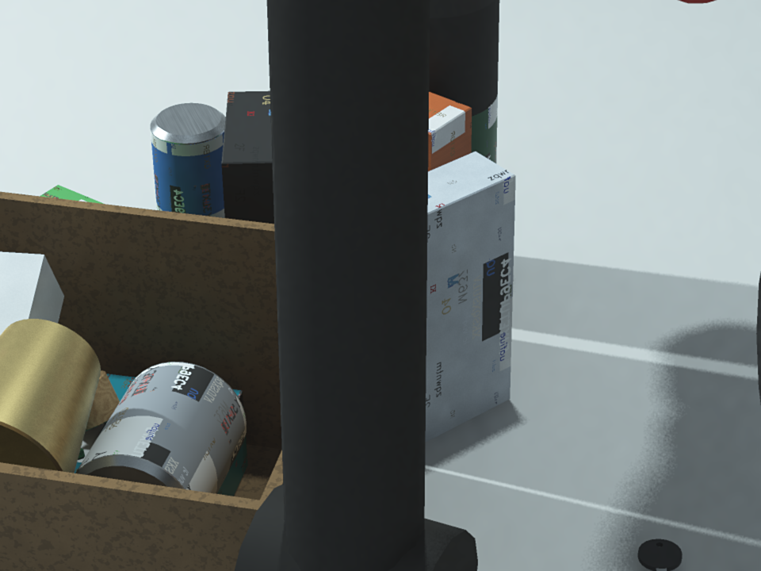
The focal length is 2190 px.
<question>Is it more than 60 centimetres from the camera to the cup seen at x=44, y=394?
Options: No | Yes</question>
<answer>Yes</answer>
<question>depth of the key seen at x=659, y=555
Options: 246 centimetres | 71 centimetres | 132 centimetres</question>
<answer>132 centimetres</answer>
<question>At what distance from the camera does point x=452, y=156 appear?
Options: 98 centimetres | 140 centimetres</question>
<answer>140 centimetres</answer>
<question>What's the depth of point x=17, y=35 in this frame?
Options: 89 centimetres | 190 centimetres</question>
<answer>190 centimetres</answer>
<question>Find the distance between the cup seen at x=44, y=394 and point x=245, y=455.
Options: 13 centimetres | 25 centimetres</question>
<answer>25 centimetres</answer>
<question>does point x=245, y=455 sit further than 80 centimetres away from the lens
Options: No | Yes</question>
<answer>Yes</answer>
